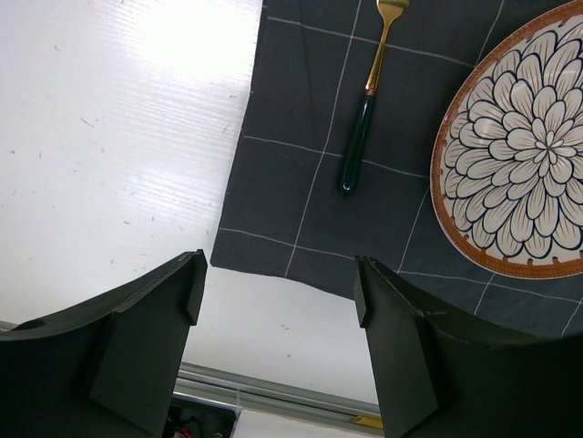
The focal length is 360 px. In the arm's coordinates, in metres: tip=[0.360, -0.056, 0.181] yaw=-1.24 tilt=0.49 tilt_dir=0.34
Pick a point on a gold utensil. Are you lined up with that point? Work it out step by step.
Gold utensil: pixel (344, 184)
Spot straight below the gripper: (286, 167)
Error right in the picture ≈ 0.048 m
Error up in the picture ≈ -0.013 m
Picture right, in the arm's axes = (cos(yaw), sin(yaw)) = (cos(-1.24), sin(-1.24)) = (0.325, -0.946)
Picture up, in the arm's axes = (-sin(yaw), cos(yaw)) = (0.946, 0.325)
Move = error right × picture right + error up × picture up = 0.048 × (0.325, -0.946) + (-0.013) × (0.946, 0.325) = (0.003, -0.050) m
Target = tip + move = (0.360, -0.056) + (0.003, -0.050) = (0.363, -0.106) m
Length of the move = √(0.003² + (-0.050)²) = 0.050 m
Lined up (within 0.02 m)? 0.050 ≥ 0.02, so no
